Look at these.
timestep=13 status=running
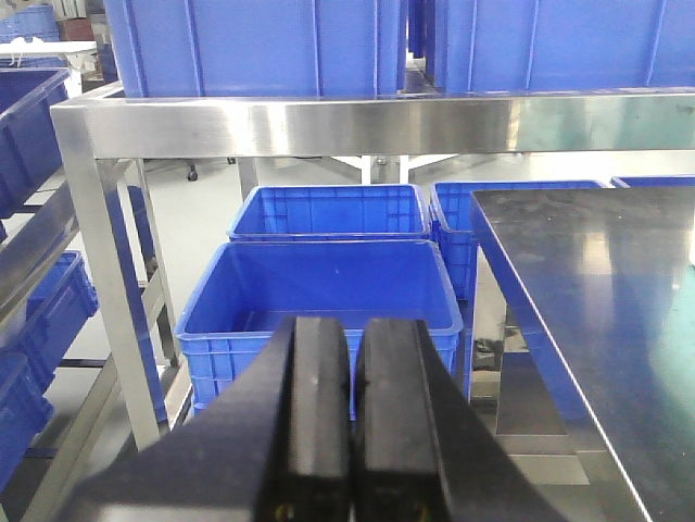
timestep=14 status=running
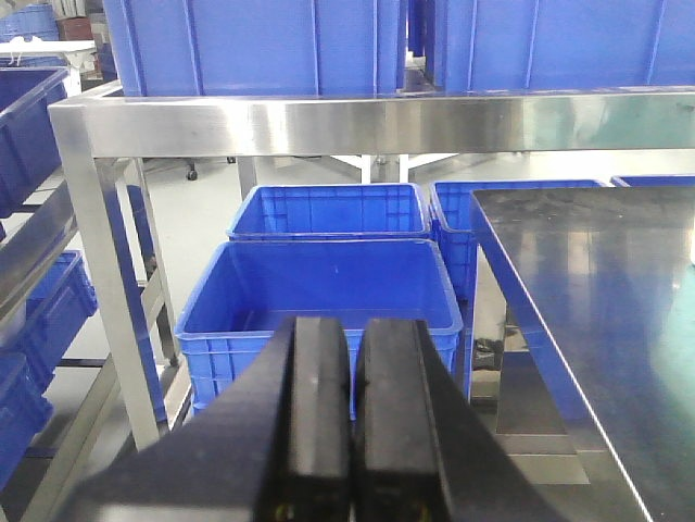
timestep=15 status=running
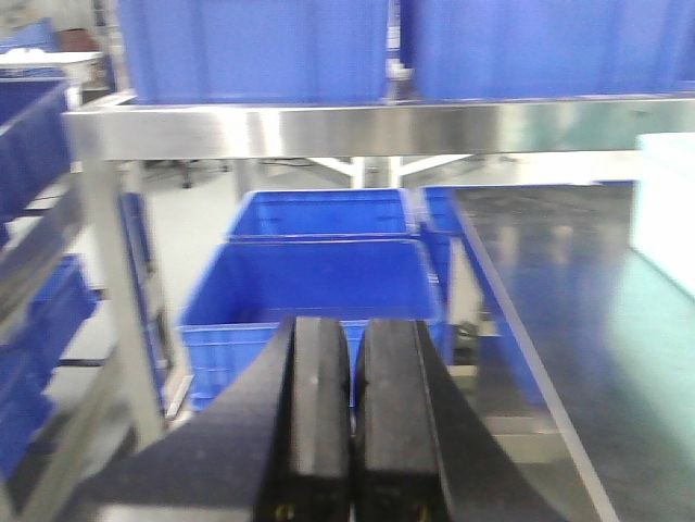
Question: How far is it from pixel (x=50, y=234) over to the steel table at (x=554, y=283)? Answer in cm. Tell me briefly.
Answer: Pixel (x=50, y=234) and the steel table at (x=554, y=283) are 92.8 cm apart.

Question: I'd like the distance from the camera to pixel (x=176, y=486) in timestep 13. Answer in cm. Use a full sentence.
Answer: The distance from the camera to pixel (x=176, y=486) in timestep 13 comes out to 6.1 cm.

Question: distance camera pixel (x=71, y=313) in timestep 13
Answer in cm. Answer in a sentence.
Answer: Measured from the camera, pixel (x=71, y=313) in timestep 13 is 125.5 cm away.

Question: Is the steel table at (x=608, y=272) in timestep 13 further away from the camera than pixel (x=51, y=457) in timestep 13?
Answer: nope

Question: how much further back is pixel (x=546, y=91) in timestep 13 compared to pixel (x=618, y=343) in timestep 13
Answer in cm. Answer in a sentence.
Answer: Along the optical axis, pixel (x=546, y=91) in timestep 13 is offset behind pixel (x=618, y=343) in timestep 13 by 23.7 cm.

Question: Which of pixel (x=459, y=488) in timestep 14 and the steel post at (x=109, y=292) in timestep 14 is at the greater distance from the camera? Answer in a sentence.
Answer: Out of pixel (x=459, y=488) in timestep 14 and the steel post at (x=109, y=292) in timestep 14, the one further from the camera is the steel post at (x=109, y=292) in timestep 14.

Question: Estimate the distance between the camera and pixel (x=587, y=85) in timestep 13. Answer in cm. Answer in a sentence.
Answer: Relative to the camera, pixel (x=587, y=85) in timestep 13 sits at a depth of 60.5 cm.

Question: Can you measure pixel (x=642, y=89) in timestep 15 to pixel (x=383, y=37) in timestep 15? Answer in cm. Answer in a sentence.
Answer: Between pixel (x=642, y=89) in timestep 15 and pixel (x=383, y=37) in timestep 15, the distance is 32.7 cm.

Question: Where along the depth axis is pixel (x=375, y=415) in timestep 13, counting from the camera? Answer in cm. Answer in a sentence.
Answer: The camera sees pixel (x=375, y=415) in timestep 13 at a depth of 8.4 cm.

